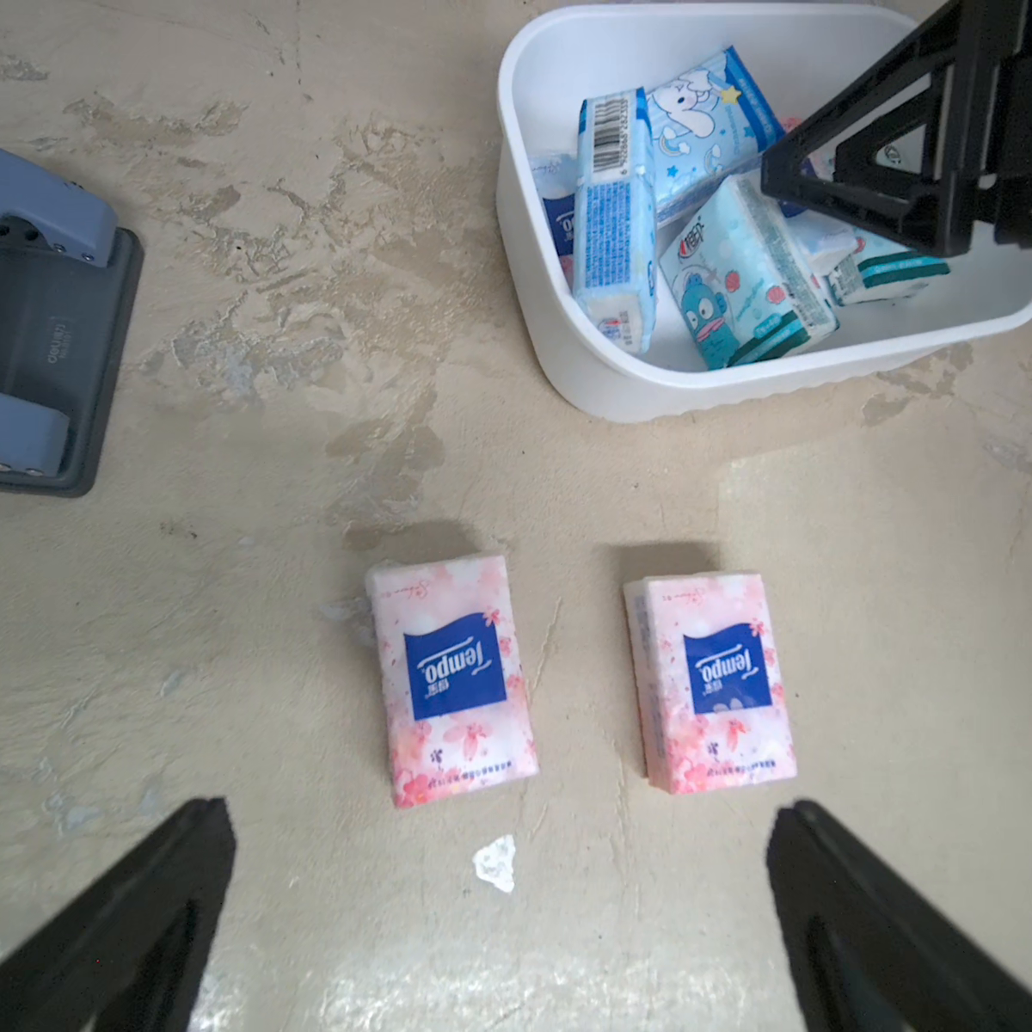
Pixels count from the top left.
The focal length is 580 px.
Edge to edge, how wide is the pink packet near (450, 657)?
A) 4.7 centimetres B) 7.3 centimetres C) 1.9 centimetres D) 3.0 centimetres
=> A) 4.7 centimetres
From this vantage point, how far off is the white storage box?
A) 25.3 centimetres B) 11.6 centimetres C) 5.3 centimetres
=> A) 25.3 centimetres
